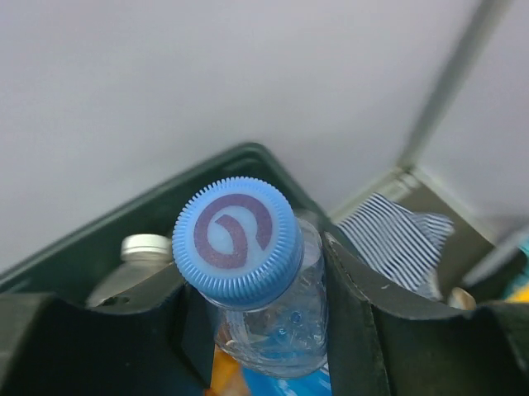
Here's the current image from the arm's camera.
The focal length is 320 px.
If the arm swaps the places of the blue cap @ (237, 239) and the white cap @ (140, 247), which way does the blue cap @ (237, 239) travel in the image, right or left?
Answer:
left
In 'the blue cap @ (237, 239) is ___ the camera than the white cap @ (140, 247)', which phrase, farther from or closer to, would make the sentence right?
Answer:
closer to
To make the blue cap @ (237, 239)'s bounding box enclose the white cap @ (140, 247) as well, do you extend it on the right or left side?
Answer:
left
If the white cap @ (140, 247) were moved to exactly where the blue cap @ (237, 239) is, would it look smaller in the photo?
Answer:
no
